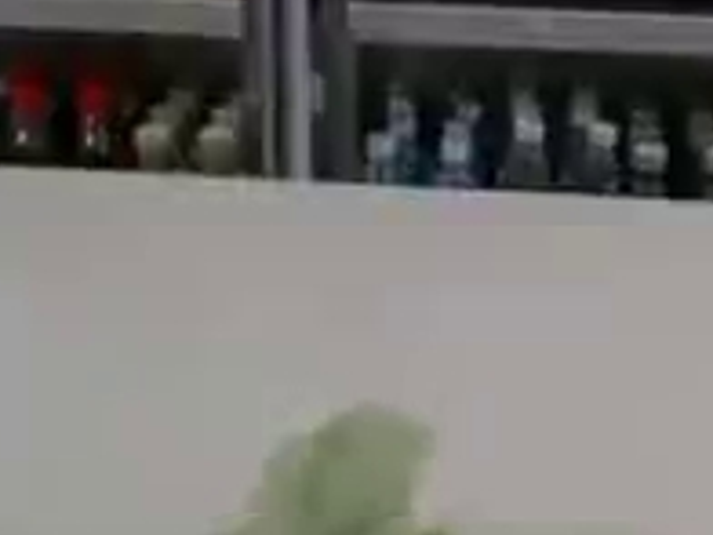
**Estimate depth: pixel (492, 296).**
51.4 cm

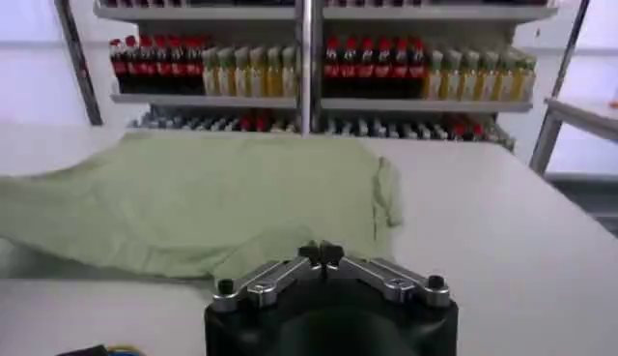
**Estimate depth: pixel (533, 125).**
184.4 cm

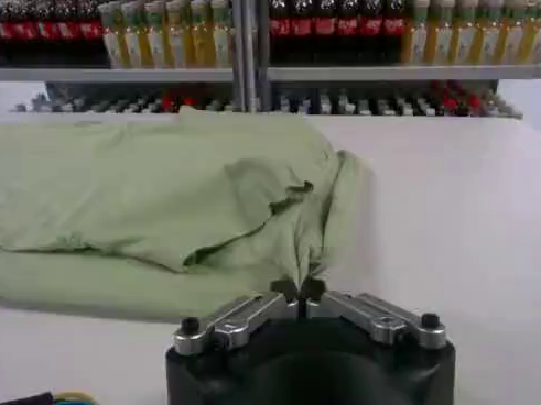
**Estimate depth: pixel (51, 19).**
121.2 cm

